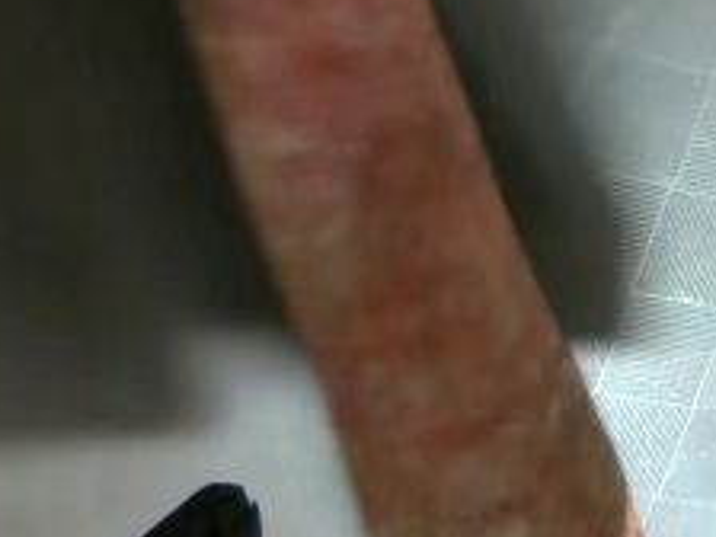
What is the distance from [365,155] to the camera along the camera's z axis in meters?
0.079

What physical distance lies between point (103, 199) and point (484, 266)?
0.127ft

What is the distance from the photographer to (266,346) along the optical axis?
0.110 meters

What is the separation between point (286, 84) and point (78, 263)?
3.7 centimetres

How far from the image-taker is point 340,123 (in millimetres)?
78

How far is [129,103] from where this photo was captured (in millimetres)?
97

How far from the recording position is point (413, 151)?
8.0 cm

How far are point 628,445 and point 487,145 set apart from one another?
0.042 metres

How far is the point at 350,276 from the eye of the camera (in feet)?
0.271

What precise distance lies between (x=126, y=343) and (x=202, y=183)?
1.9 cm

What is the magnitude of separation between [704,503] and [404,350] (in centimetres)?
5.9

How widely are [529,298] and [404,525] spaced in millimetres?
22

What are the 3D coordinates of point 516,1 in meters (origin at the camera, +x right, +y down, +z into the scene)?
(0.015, -0.025, 0.094)

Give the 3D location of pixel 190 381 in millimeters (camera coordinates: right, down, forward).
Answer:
(-17, 11, 111)

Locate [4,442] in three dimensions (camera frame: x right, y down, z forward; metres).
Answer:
(-0.035, 0.017, 0.113)

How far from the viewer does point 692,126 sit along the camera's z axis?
0.332ft

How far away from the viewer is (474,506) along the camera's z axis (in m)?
0.089

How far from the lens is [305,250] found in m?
0.083
